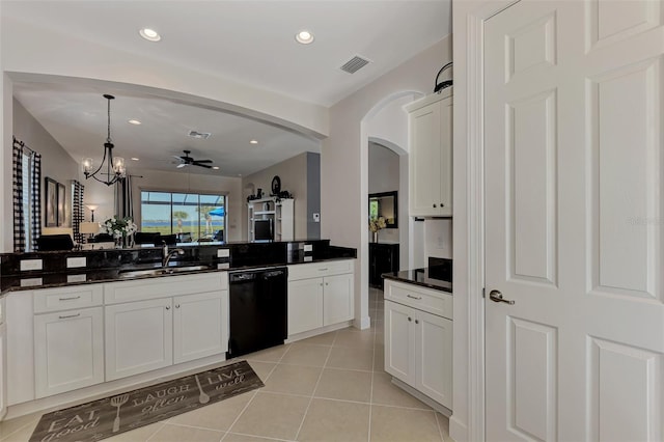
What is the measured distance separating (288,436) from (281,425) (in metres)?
0.12

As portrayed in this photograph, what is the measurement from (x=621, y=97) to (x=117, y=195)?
10.3 metres

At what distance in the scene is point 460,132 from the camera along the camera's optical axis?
1796mm

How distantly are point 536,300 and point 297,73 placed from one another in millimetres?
2989

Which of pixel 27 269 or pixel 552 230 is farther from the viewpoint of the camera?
pixel 27 269

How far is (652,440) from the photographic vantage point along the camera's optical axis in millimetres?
1160

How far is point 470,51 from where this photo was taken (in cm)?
172

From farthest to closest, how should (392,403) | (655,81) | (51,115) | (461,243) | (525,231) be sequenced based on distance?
(51,115)
(392,403)
(461,243)
(525,231)
(655,81)

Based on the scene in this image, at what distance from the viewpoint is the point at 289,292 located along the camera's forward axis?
320 cm

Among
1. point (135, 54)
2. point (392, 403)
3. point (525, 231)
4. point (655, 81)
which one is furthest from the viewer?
point (135, 54)

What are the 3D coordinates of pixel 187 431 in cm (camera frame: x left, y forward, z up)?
(94, 188, -137)

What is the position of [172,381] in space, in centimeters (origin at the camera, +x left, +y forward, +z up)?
(136, 246, -137)

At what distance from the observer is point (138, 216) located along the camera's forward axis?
28.6 ft

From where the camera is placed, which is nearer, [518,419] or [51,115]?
[518,419]

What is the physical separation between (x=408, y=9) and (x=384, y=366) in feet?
9.67

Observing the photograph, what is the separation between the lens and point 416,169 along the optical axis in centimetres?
232

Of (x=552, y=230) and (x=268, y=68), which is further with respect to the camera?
(x=268, y=68)

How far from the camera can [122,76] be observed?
8.78 feet

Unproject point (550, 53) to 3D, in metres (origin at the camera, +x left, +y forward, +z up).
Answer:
(-1.08, 1.42, 0.82)

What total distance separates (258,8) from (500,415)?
3135mm

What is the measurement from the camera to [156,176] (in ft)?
29.1

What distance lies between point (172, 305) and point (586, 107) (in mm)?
3075

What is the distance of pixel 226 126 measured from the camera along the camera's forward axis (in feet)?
15.7
